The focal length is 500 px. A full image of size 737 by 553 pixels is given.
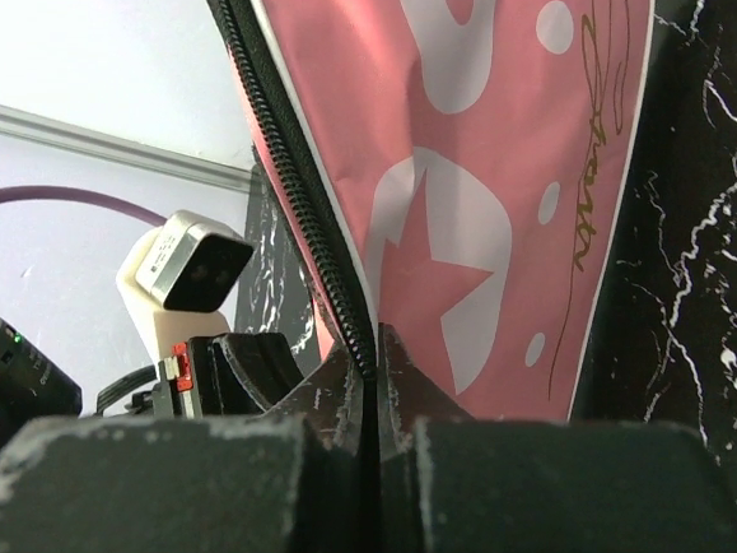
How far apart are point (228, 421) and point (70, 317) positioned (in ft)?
2.49

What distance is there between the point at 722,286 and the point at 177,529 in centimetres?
26.8

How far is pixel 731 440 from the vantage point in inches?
8.58

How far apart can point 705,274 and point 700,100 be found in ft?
0.30

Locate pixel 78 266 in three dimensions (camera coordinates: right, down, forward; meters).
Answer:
(-0.401, -0.013, 0.691)

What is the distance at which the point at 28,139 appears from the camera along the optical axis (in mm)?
667

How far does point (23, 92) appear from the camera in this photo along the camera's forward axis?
2.012 ft

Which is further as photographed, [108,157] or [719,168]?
[108,157]

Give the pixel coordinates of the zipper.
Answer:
(299, 165)

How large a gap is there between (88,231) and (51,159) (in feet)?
0.35

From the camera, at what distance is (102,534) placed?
0.099 ft

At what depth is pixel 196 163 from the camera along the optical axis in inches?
30.62

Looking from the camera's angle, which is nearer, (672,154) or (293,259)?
(672,154)

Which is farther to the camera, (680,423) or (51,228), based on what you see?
(51,228)

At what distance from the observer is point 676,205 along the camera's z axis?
0.827ft

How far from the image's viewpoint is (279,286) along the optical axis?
2.132 ft

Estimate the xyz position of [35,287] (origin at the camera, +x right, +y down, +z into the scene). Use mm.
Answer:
(-442, 14, 663)

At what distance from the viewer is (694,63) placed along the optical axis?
0.25 metres
